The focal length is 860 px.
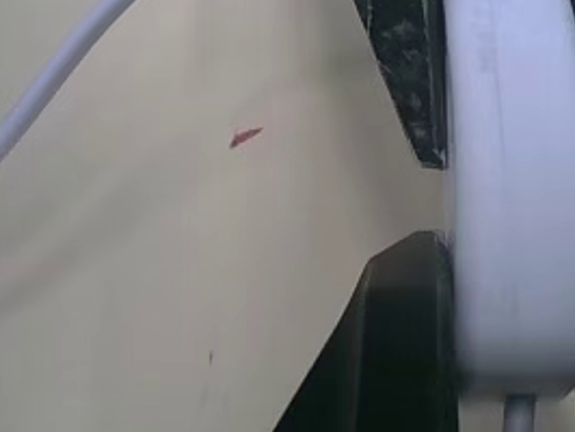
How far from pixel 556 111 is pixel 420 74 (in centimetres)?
2.1

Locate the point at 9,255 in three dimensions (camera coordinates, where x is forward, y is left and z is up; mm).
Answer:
(179, 54, -8)

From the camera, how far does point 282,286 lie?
15.8 centimetres

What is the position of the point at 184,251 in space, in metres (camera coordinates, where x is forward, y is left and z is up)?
(0.168, 0.019, -0.007)

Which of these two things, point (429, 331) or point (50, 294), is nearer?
point (429, 331)

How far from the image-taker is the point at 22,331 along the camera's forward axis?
0.171 m

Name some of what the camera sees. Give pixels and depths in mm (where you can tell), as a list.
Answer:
- small flat white oblong switch [511, 165]: 76 mm
- thin white cord [63, 63]

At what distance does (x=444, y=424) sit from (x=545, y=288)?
0.051ft

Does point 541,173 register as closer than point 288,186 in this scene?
Yes

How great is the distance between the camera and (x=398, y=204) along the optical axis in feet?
0.518

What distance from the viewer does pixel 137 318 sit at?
16.4cm

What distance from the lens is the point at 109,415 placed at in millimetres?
157

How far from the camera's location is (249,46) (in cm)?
18.6

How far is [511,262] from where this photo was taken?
2.90 inches

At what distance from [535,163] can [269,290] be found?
0.088 m

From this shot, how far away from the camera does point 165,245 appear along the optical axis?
17.0 centimetres
